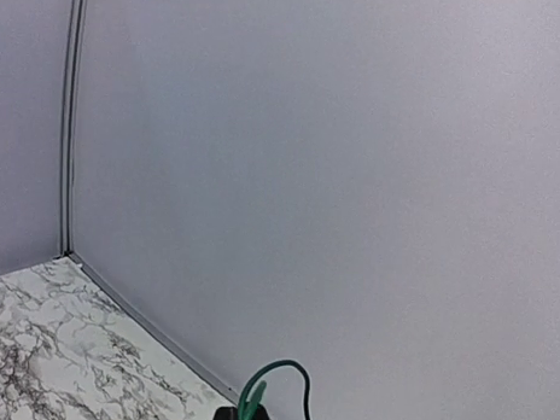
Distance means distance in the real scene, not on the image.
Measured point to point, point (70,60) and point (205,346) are 75.8 centimeters apart.
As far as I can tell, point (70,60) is 90.4 centimeters from the camera.
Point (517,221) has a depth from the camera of 42.8 centimeters.
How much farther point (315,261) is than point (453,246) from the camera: 12.6 centimeters.
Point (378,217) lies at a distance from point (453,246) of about 10.6 centimeters.
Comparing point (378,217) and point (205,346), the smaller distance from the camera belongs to point (378,217).
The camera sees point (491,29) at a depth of 40.1 centimeters.
